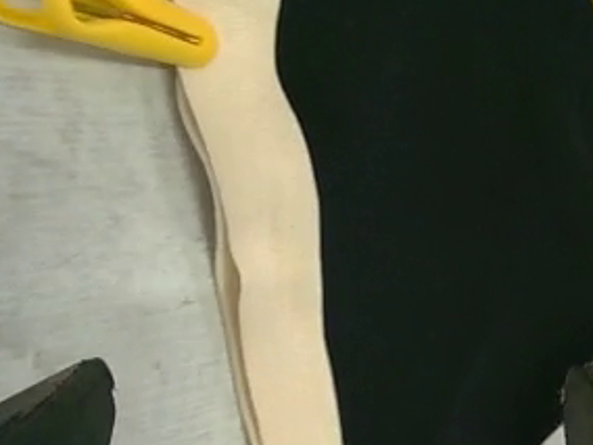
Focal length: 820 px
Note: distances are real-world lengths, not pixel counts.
The straight-line distance between the spot at [216, 272] and the spot at [477, 278] is 0.120 metres.
From the viewpoint of this photo, the spot at [251, 19] is 0.233 metres away.
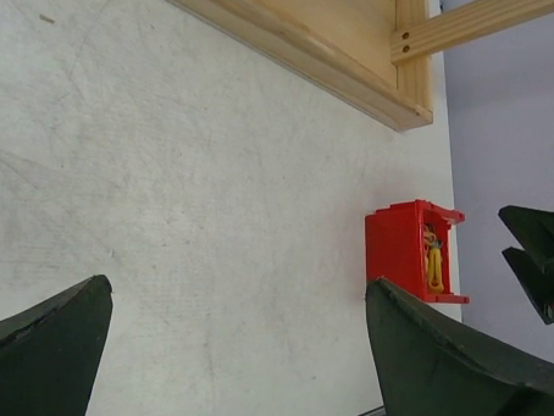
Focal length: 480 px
The straight-line distance between the spot at [269, 288] and the spot at [62, 16] is 0.288 metres.
From the viewpoint of this photo, the spot at [269, 288] is 0.466 metres away.
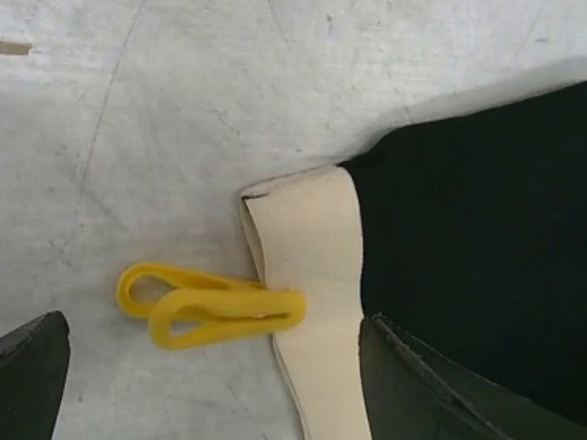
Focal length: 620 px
The straight-line distance between the spot at [567, 139] and the spot at [445, 324] is 0.083 metres.
From the viewpoint of this photo, the spot at [453, 44] is 0.223 metres away.
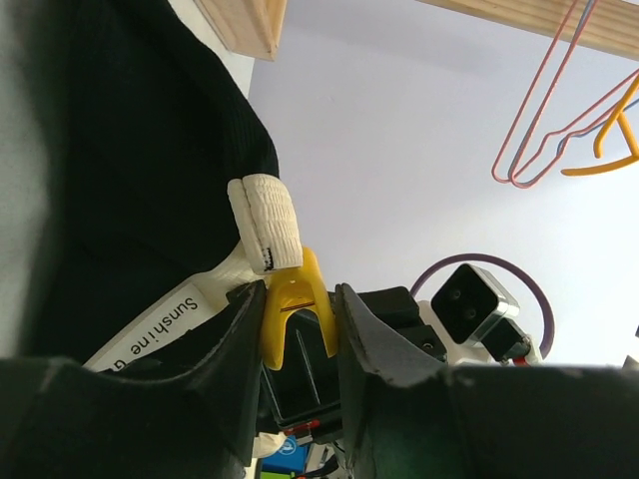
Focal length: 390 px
The straight-line distance between the spot at [433, 96] and the spot at [288, 206] is 0.643 metres.
From the viewpoint of this photo, the spot at [367, 69] is 0.685 metres away.
